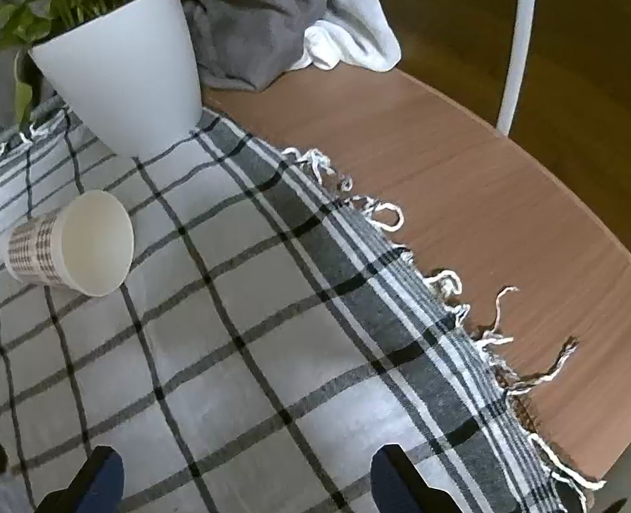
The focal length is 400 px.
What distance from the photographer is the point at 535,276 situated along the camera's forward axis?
0.253 m

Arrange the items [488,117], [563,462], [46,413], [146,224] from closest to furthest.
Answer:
1. [563,462]
2. [46,413]
3. [146,224]
4. [488,117]

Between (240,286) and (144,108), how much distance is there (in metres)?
0.196

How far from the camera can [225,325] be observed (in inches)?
9.45

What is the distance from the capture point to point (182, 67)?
323mm

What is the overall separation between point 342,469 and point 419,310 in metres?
0.103

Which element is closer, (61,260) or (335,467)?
(335,467)

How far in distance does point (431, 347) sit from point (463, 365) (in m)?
0.022

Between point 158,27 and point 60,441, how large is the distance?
0.323 m

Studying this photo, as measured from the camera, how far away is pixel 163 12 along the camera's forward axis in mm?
270

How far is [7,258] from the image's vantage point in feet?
0.802

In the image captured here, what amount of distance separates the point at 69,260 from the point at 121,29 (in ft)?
0.609

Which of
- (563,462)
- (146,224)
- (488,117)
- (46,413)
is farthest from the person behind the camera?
(488,117)

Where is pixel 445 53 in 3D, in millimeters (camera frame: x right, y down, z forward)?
(136, -209, 353)

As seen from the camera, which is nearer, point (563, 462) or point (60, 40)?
point (563, 462)

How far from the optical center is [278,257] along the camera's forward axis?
0.875ft

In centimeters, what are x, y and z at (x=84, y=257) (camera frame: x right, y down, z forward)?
(-15.1, -0.5, 23.5)

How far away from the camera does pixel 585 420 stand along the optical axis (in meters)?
0.192

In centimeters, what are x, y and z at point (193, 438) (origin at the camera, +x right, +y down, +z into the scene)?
(-6.7, 10.0, 19.8)

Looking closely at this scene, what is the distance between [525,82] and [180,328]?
343mm

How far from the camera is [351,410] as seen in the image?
8.02 inches

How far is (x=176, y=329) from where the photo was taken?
0.791 ft

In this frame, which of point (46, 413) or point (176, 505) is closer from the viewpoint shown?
point (176, 505)
